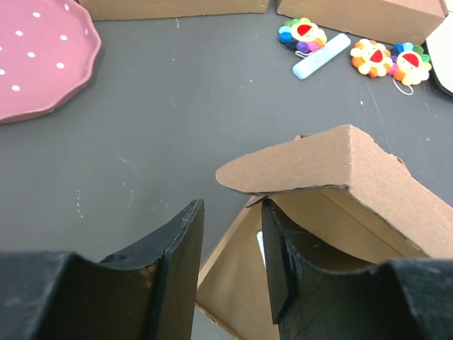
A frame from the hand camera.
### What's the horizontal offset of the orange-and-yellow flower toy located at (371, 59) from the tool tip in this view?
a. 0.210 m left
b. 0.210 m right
b

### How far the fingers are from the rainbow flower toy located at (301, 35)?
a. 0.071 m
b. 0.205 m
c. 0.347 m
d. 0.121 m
c

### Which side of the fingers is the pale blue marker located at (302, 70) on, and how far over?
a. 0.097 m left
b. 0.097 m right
b

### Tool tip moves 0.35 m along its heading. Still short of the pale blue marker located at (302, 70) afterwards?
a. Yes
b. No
b

